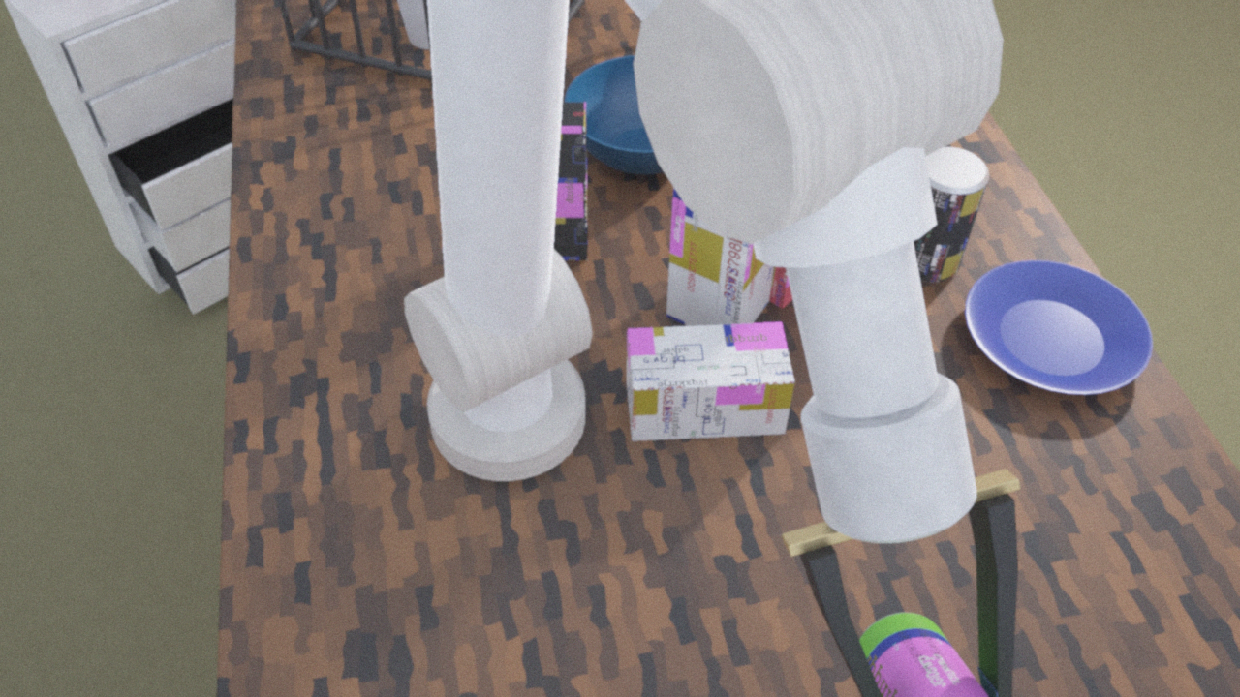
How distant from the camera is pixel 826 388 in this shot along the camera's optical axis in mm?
498

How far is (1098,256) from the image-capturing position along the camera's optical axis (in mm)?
2325

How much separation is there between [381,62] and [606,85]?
281 mm

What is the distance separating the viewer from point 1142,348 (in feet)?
3.357

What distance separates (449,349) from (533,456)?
13.7 cm

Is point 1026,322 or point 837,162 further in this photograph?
point 1026,322

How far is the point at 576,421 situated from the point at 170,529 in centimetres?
119.5

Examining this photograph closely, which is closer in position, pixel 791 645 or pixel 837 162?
pixel 837 162

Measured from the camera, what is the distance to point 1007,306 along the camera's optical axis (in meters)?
1.077

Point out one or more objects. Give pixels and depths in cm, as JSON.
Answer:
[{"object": "box", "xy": [708, 380], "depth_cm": 92.8}, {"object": "plate", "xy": [1059, 327], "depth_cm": 106.1}]

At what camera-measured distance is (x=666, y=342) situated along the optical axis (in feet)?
3.135

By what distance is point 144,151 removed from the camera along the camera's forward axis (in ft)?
6.884

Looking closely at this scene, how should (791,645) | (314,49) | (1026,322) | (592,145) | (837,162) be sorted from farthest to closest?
(314,49) → (592,145) → (1026,322) → (791,645) → (837,162)

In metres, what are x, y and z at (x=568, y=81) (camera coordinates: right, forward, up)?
(-0.061, 1.321, 0.314)

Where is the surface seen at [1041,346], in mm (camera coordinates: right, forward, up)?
(393, 1046, 2)

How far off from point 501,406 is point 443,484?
9.1 cm

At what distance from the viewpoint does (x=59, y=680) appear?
1.698m

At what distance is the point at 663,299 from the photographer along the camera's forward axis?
3.567 feet
